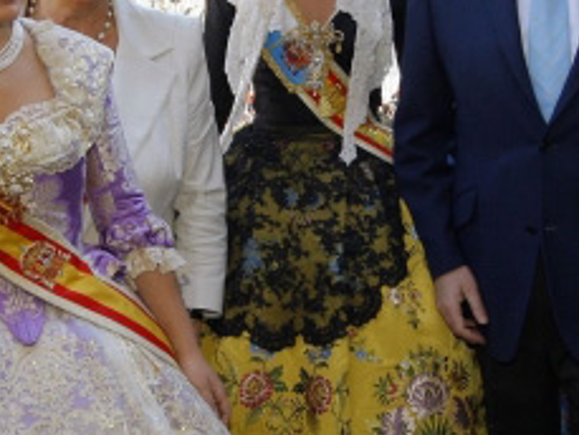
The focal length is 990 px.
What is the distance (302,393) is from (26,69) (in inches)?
33.8

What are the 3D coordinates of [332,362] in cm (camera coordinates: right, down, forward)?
(9, 30, 204)

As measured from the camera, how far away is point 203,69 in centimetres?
211

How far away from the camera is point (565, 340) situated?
1.92 meters

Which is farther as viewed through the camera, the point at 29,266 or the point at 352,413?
the point at 352,413

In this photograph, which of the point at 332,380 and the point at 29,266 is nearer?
the point at 29,266

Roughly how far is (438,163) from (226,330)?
0.56 metres

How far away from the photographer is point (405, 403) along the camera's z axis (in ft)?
6.72

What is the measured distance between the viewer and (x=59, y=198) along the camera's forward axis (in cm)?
169

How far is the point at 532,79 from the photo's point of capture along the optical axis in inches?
73.7

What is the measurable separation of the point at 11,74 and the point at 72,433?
1.98ft

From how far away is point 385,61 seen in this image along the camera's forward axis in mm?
2228

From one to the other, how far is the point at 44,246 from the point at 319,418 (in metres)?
0.72

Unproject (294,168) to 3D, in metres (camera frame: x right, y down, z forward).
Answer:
(0.01, -0.11, 2.17)

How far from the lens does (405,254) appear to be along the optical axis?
6.97 feet

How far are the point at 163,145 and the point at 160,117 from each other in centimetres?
6

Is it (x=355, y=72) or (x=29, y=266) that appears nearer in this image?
(x=29, y=266)

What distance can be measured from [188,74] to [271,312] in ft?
1.74

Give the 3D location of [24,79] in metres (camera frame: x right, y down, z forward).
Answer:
(-0.45, -0.23, 1.66)

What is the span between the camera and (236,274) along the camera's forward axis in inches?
82.6

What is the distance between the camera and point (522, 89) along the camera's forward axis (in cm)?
185
